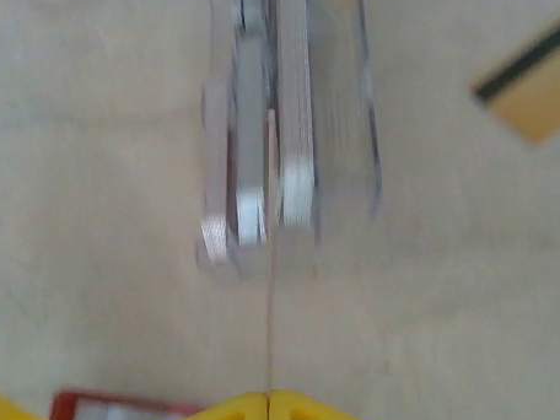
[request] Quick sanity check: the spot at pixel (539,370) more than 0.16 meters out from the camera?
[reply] yes
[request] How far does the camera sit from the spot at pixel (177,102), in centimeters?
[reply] 32.7 centimeters
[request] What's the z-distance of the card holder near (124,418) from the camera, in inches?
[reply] 10.0 inches
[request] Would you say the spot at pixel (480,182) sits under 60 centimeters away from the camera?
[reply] yes
